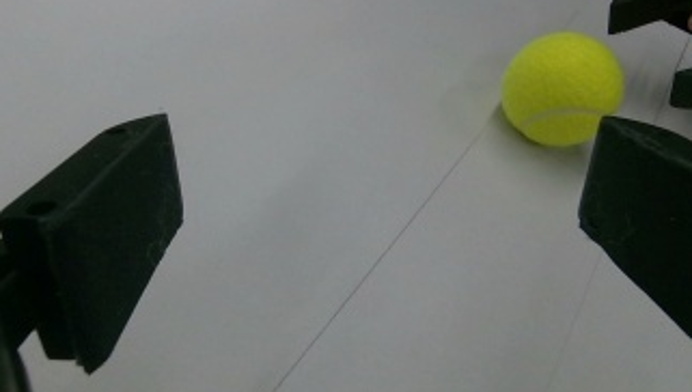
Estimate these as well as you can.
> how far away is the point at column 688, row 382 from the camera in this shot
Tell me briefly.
Roughly 22.1 cm.
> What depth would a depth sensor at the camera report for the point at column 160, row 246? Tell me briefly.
I'd say 8.9 cm.
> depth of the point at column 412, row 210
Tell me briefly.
Roughly 24.7 cm from the viewpoint.
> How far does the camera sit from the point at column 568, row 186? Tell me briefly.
Roughly 28.0 cm.
